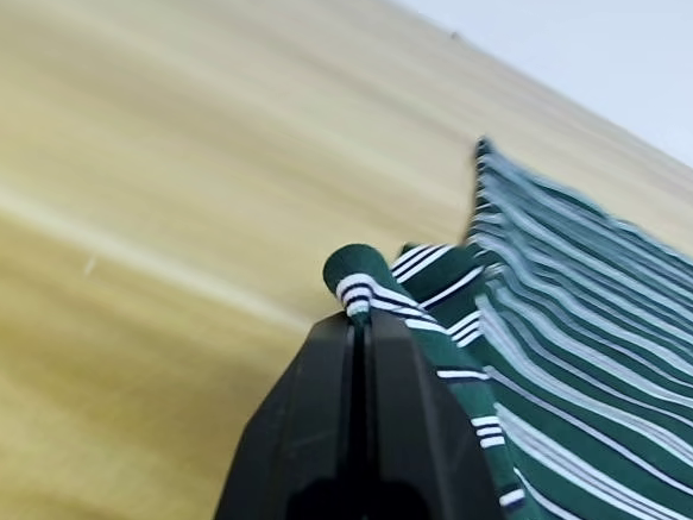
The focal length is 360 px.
more distant: the spot at pixel (18,136) or the spot at pixel (634,240): spot at pixel (634,240)
the spot at pixel (539,488) z-depth (mm): 120
distance camera to the spot at pixel (157,438) (mm): 95
3D dist the spot at pixel (18,136) to the spot at pixel (634,240) (mm): 408
estimated depth of the spot at pixel (254,284) (mm): 143
real distance the spot at pixel (592,319) to the spot at pixel (501,170) (mm): 156
